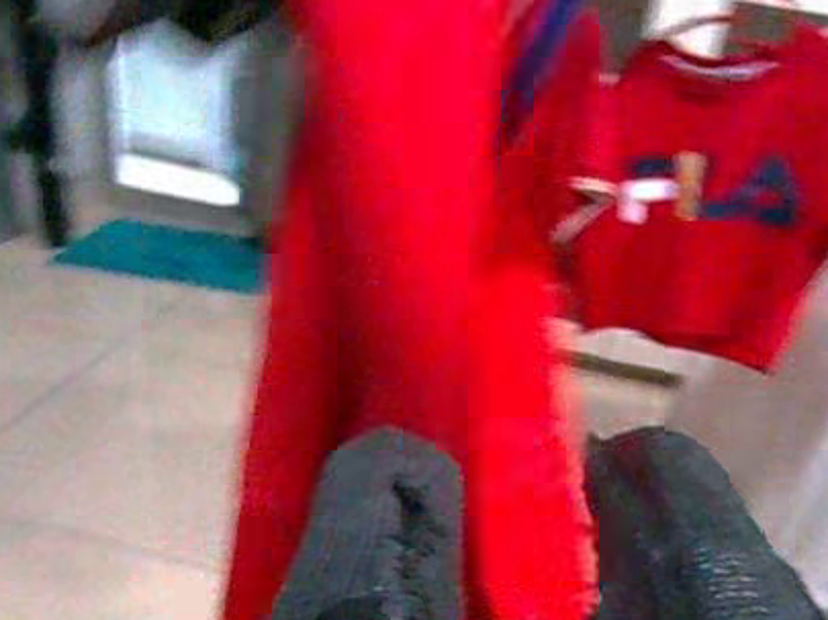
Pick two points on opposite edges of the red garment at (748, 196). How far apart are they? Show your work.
Actual size ≈ 33.3 cm
Edge pixels: (711, 353), (784, 44)
Size in the image = √((784 - 711)² + (353 - 44)²) = 318 px
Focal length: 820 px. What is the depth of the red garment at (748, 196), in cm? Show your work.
Depth = focal length · actual size / size in the image = 820 · 33.3 / 318 = 85.9 cm
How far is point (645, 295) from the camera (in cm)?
99.0
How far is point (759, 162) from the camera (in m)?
0.876
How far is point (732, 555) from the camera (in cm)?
6.9
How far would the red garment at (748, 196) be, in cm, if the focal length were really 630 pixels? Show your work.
Depth = focal length · actual size / size in the image = 630 · 33.3 / 318 = 66.0 cm
